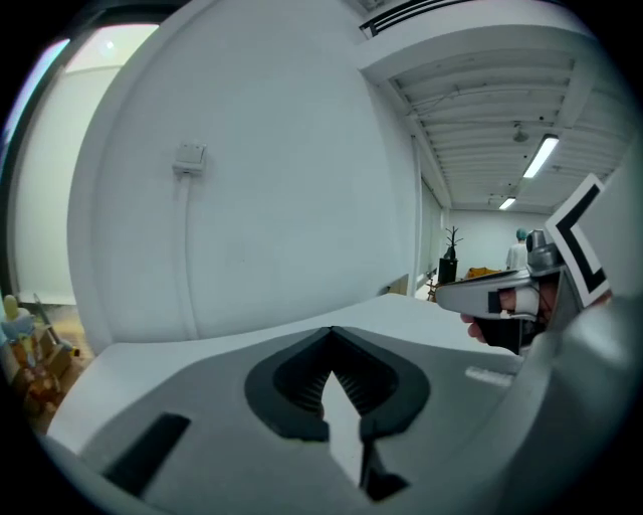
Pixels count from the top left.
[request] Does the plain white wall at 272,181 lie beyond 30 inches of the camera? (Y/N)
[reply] N
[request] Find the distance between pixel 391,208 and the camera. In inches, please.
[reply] roughly 41.9 inches
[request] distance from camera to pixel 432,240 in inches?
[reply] roughly 123.0 inches
